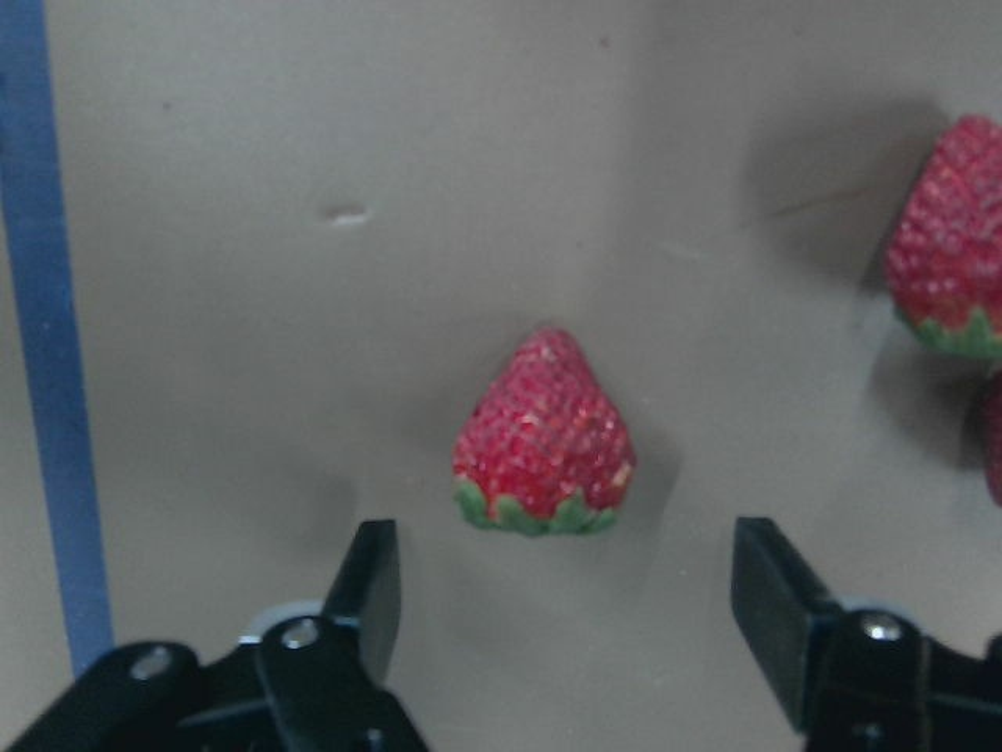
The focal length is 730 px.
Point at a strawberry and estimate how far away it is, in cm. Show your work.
Pixel: (544, 461)
Opposite edges: (517, 530), (583, 354)
Apparent size = √((583 − 517)² + (530 − 354)²) = 188 px
Actual size ≈ 3.4 cm
Distance from the camera = focal length × actual size / apparent size = 730 × 3.4 / 188 = 13.2 cm
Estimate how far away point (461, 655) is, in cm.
17.3
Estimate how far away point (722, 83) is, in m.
0.12
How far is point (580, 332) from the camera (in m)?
0.14
